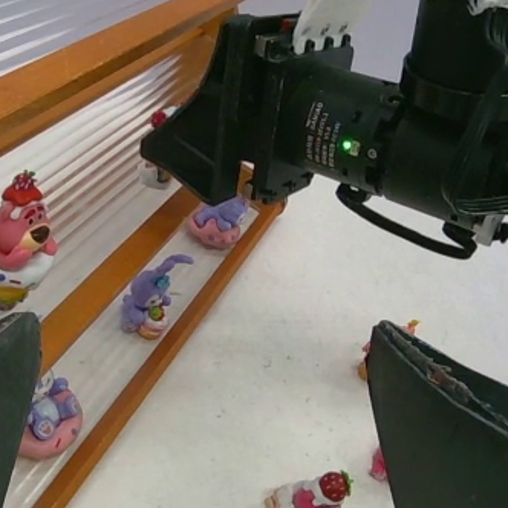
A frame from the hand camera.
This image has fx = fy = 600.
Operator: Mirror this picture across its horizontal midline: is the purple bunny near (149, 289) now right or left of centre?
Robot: Left.
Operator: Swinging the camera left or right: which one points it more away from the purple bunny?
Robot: Right.
